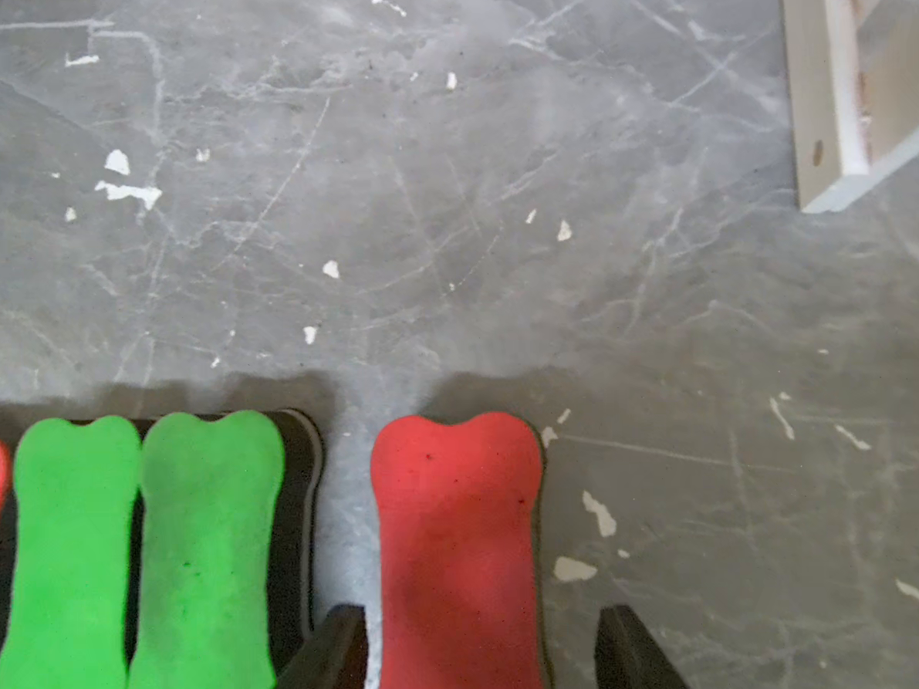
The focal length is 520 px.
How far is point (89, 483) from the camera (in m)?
0.130
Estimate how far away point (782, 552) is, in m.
0.117
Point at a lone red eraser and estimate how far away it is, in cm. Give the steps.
Position in the image: (460, 593)
Edge pixels: (381, 603), (538, 603)
Size in pixels = 538 - 381 = 157 px
Actual size ≈ 3.3 cm
Depth = focal length * actual size / size in pixels = 520 * 3.3 / 157 = 10.9 cm
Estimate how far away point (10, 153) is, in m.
0.172
